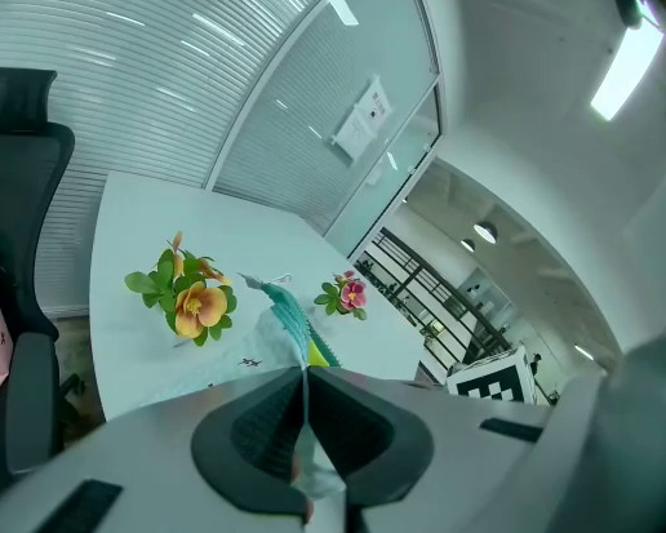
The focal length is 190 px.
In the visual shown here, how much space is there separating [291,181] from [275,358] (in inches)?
42.00

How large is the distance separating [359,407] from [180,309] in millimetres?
165

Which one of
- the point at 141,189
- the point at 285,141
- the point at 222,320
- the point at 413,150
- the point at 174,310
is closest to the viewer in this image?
the point at 174,310

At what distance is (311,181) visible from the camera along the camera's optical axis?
1.132 meters

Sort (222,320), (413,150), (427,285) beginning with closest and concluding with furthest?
(222,320) < (413,150) < (427,285)

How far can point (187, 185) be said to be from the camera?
608mm

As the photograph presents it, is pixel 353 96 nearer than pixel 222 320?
No

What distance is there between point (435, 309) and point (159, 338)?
3.319m

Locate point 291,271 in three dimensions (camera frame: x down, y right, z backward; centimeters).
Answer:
(1.5, -12.7, -58.0)

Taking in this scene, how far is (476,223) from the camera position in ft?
10.261

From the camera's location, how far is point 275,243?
67.2 centimetres

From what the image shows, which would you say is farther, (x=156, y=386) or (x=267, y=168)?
(x=267, y=168)

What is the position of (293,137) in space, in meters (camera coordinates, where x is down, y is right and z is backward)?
(-0.627, -0.172, -0.835)

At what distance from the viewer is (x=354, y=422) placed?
67mm

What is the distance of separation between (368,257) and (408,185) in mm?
1333

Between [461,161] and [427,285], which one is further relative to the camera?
[427,285]

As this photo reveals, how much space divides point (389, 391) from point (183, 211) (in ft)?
2.084

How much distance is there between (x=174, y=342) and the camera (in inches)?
8.05

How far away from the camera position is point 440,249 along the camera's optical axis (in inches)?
146.41

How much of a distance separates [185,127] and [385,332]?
0.998 metres

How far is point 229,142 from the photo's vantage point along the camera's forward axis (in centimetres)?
62.1

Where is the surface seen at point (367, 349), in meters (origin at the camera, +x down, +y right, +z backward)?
(0.220, 0.096, -0.502)

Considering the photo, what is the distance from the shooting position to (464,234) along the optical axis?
3.318m
